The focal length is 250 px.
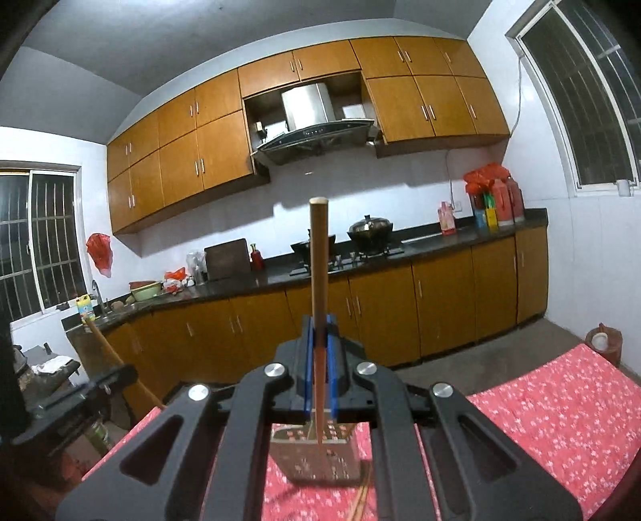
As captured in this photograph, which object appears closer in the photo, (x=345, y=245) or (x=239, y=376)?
(x=239, y=376)

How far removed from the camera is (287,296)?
1453 mm

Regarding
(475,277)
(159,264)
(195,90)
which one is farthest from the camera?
(159,264)

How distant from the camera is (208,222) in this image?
2045 millimetres

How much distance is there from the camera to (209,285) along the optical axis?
1.85 meters

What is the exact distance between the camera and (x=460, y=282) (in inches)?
53.17

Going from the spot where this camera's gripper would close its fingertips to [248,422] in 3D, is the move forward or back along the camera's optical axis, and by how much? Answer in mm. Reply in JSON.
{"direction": "back", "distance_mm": 78}

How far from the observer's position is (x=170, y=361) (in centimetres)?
163.9

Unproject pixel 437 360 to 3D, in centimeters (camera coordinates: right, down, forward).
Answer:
(80.4, 67.4, 144.7)

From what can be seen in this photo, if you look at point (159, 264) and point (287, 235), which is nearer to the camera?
point (287, 235)

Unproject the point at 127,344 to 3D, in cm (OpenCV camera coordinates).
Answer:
(-132.9, 57.6, 124.6)

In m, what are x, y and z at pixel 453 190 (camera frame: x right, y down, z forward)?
(1.136, -0.595, 1.804)

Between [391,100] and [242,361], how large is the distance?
210.5 centimetres

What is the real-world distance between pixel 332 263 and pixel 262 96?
4.433ft

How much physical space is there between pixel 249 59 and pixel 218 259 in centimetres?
177.0

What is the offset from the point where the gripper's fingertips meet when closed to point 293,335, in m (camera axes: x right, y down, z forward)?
(-0.167, 0.429, 1.360)

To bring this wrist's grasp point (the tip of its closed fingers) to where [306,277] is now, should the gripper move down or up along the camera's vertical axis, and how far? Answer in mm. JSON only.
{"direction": "down", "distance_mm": 60}

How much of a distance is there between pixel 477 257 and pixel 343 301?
894mm

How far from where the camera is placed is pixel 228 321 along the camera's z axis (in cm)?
151.7

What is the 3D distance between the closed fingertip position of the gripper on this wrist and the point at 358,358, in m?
0.05

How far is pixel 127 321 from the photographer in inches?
51.66

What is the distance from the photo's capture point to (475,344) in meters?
1.43

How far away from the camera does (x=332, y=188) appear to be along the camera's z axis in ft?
6.25

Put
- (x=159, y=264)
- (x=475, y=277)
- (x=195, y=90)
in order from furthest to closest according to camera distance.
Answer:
1. (x=159, y=264)
2. (x=195, y=90)
3. (x=475, y=277)

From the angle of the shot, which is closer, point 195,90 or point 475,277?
point 475,277

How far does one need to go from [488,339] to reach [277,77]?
2.48 m

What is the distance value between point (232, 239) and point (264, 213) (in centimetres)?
36.7
